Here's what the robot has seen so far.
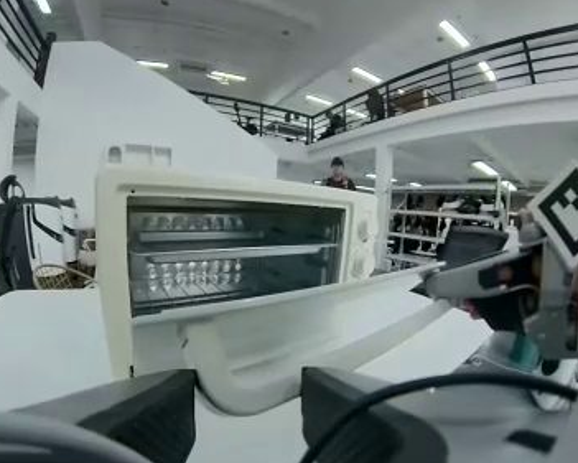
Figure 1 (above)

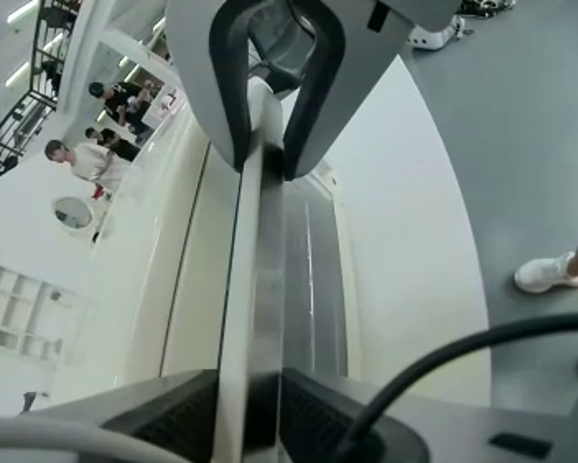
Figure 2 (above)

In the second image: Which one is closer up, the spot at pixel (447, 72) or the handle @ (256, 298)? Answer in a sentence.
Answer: In the depth comparison of the spot at pixel (447, 72) and the handle @ (256, 298), the closer one is the handle @ (256, 298).
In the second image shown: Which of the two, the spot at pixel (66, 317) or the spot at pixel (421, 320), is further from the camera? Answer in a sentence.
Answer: As for the spot at pixel (66, 317) and the spot at pixel (421, 320), the farther away is the spot at pixel (66, 317).
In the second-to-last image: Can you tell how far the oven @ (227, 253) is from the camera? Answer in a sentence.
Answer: The oven @ (227, 253) has a depth from the camera of 0.28 m.
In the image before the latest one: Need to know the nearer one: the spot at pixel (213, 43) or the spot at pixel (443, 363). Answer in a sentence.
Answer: The nearer to the camera, of the spot at pixel (213, 43) and the spot at pixel (443, 363), is the spot at pixel (443, 363).
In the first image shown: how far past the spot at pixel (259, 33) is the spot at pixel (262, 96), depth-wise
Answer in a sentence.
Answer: The spot at pixel (262, 96) is more remote from the camera than the spot at pixel (259, 33) by 2.24 m.
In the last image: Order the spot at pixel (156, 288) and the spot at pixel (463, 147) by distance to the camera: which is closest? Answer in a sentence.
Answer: Between the spot at pixel (463, 147) and the spot at pixel (156, 288), the nearer to the camera turns out to be the spot at pixel (156, 288).
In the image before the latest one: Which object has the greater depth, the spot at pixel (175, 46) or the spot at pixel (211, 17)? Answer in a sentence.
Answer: In terms of distance to the camera, between the spot at pixel (175, 46) and the spot at pixel (211, 17) the larger belongs to the spot at pixel (175, 46).
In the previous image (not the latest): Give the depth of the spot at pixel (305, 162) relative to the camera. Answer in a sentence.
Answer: As far as I can tell, the spot at pixel (305, 162) is 6.45 m from the camera.
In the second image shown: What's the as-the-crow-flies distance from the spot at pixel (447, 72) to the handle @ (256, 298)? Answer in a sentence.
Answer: The Euclidean distance from the spot at pixel (447, 72) to the handle @ (256, 298) measures 1.76 m.
